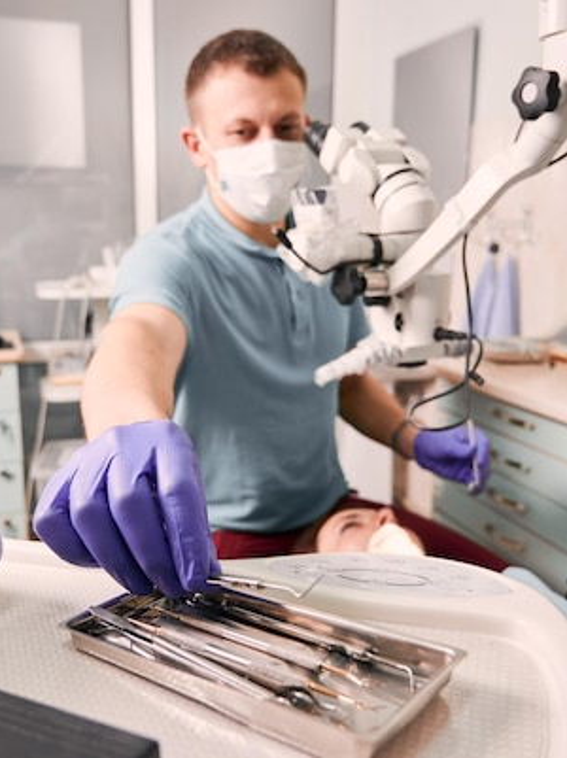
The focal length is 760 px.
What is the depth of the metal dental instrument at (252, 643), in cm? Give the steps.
Endpoints: (169, 607), (368, 683)
Actual span ≈ 14.9 cm
Span in pixels = √((368 - 169)² + (683 - 607)²) = 213 px
Distance = focal length · actual span / span in pixels = 760 · 14.9 / 213 = 53.2 cm
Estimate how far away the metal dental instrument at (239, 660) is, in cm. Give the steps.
Endpoints: (140, 616), (358, 707)
Actual span ≈ 15.8 cm
Span in pixels = √((358 - 140)² + (707 - 616)²) = 236 px
Distance = focal length · actual span / span in pixels = 760 · 15.8 / 236 = 50.9 cm
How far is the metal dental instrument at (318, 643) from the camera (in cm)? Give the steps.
Endpoints: (222, 603), (417, 680)
Actual span ≈ 14.8 cm
Span in pixels = √((417 - 222)² + (680 - 603)²) = 210 px
Distance = focal length · actual span / span in pixels = 760 · 14.8 / 210 = 53.6 cm
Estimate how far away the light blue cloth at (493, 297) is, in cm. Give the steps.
Endpoints: (492, 244), (494, 339)
Actual span ≈ 31.5 cm
Span in pixels = √((494 - 492)² + (339 - 244)²) = 95 px
Distance = focal length · actual span / span in pixels = 760 · 31.5 / 95 = 252.0 cm
